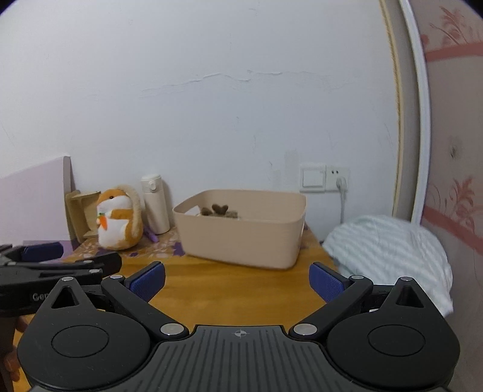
> To tow the wall socket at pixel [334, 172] toward the nearer side edge of the picture, do you pull it left?
no
> After a vertical flip of this frame, where would the wall socket appear: right or left?
right
